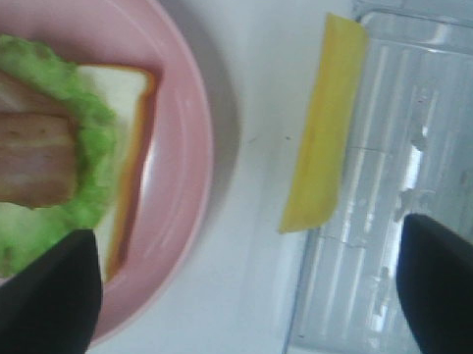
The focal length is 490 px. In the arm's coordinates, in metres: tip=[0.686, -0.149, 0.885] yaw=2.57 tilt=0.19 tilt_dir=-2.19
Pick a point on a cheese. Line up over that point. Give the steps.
Cheese: at (327, 135)
Where the gripper would land: (230, 142)
Gap right in the image ≈ 0.036 m
Gap up in the image ≈ 0.017 m
Image right, in the arm's axes = (cos(yaw), sin(yaw)) = (cos(2.57), sin(2.57)) = (-0.841, 0.541)
Image up, in the arm's axes = (-sin(yaw), cos(yaw)) = (-0.541, -0.841)
Move = gap right · image right + gap up · image up = 0.036 · (-0.841, 0.541) + 0.017 · (-0.541, -0.841) = (-0.039, 0.005) m
Target = tip + move = (0.686, -0.149) + (-0.039, 0.005) = (0.647, -0.144) m
Distance to move = √((-0.039)² + 0.005²) = 0.039 m
Already lined up (within 0.02 m)? 0.039 ≥ 0.02, so no
